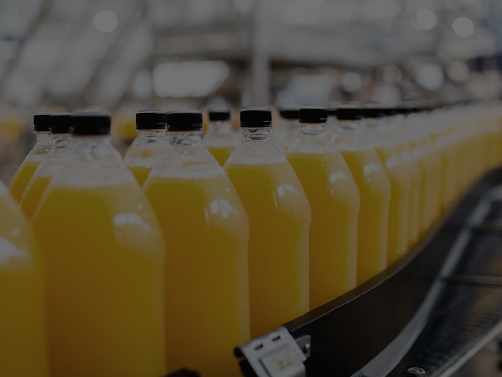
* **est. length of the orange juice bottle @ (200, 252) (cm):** 22.5
